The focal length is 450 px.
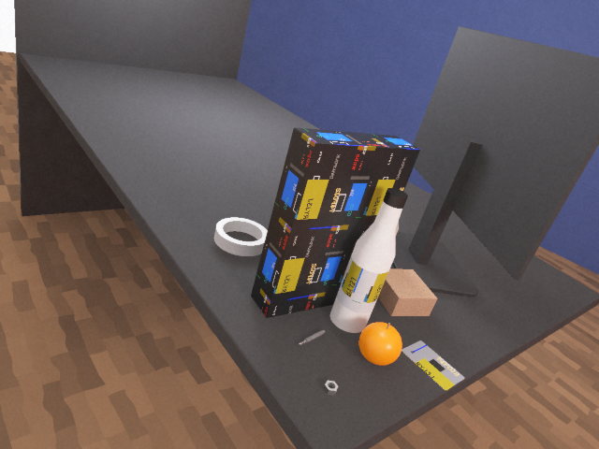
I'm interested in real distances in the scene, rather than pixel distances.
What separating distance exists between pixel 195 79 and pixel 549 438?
194.3 cm

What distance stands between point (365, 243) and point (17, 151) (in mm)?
2429

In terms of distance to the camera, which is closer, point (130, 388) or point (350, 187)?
point (350, 187)

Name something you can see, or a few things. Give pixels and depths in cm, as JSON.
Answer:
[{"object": "card", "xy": [432, 365], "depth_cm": 67.4}, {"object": "monitor", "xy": [500, 152], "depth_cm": 76.7}, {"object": "box", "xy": [325, 213], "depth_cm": 62.0}]

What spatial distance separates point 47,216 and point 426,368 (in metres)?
1.83

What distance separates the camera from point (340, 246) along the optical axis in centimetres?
67.5

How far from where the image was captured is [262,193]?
107.0 cm

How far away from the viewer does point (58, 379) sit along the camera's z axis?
126.0 cm

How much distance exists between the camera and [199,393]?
1340 mm

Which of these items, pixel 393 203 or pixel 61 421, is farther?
pixel 61 421

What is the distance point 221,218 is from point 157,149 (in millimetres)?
360

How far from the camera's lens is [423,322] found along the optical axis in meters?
0.77

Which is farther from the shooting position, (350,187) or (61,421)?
(61,421)

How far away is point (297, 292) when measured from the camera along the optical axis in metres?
0.68

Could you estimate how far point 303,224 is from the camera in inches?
23.96

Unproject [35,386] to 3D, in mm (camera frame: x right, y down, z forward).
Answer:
(-726, 446, 1222)

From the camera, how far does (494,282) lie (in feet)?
3.17

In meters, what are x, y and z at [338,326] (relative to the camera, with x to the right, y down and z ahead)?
(0.061, 0.160, 0.696)
